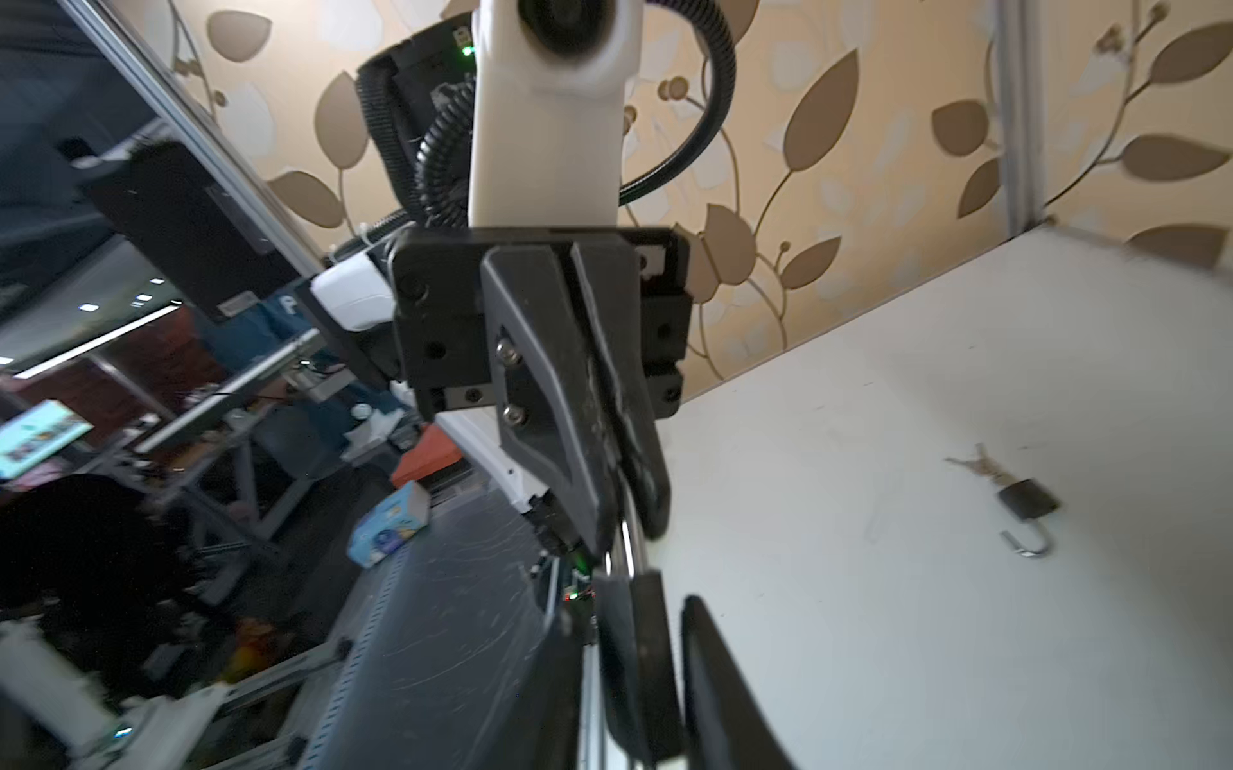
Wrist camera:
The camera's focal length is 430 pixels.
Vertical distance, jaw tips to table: 0.349 m.
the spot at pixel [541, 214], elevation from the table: 0.416 m.
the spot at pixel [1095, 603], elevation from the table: 0.000 m.
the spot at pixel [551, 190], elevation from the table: 0.421 m.
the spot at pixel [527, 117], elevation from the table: 0.439 m.
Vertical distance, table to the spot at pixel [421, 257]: 0.425 m.
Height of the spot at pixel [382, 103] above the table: 0.474 m.
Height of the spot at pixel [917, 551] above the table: 0.000 m.
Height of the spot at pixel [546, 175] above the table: 0.425 m.
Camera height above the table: 0.431 m.
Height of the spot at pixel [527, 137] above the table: 0.435 m.
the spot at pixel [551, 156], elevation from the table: 0.428 m.
